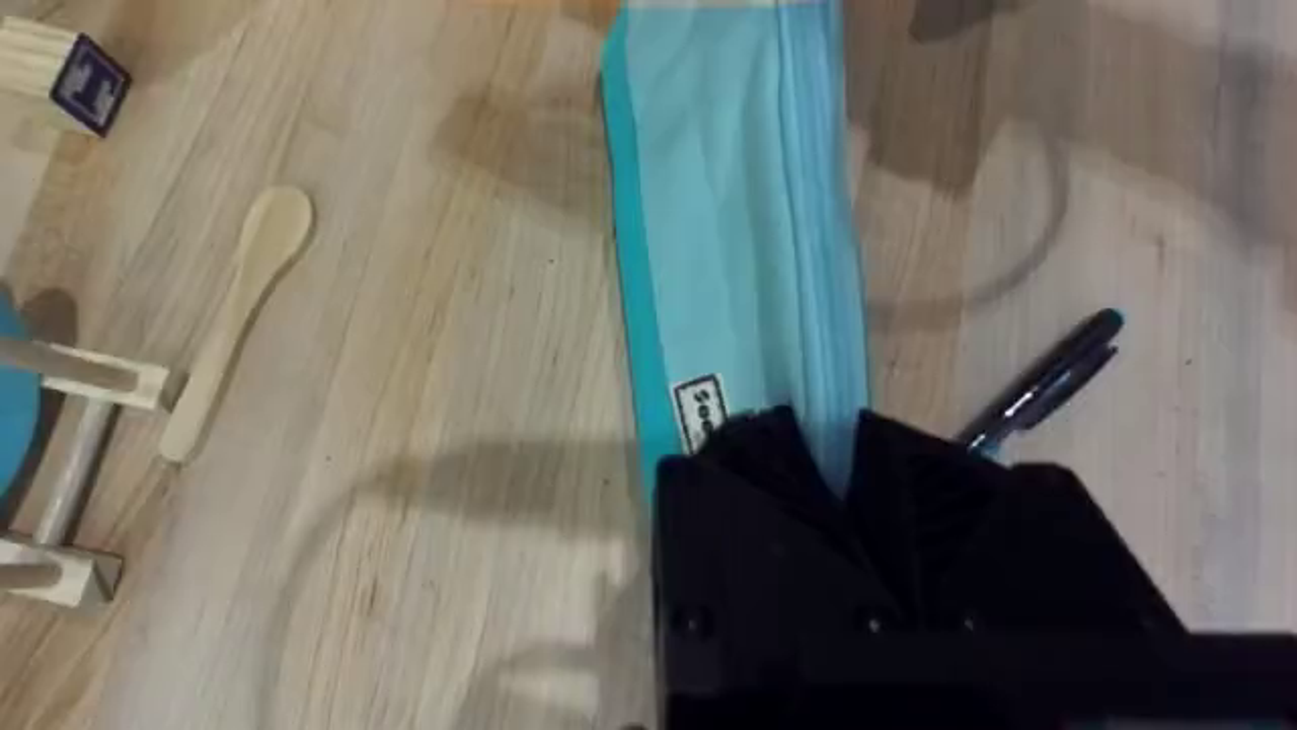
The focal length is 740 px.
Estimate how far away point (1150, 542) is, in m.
0.264
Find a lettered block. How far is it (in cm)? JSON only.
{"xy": [82, 84], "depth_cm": 28.2}
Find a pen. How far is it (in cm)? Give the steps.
Position in the image: (1046, 378)
Opposite edges: (1030, 367), (1062, 404)
Apparent size = sqrt((1062 - 1030)**2 + (404 - 367)**2) = 49 px
True size ~ 1.7 cm
Distance from the camera = focal length * true size / apparent size = 740 * 1.7 / 49 = 25.7 cm
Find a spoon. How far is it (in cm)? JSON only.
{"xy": [232, 309], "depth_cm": 28.0}
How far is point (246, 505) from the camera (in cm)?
26.7
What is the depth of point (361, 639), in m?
0.257
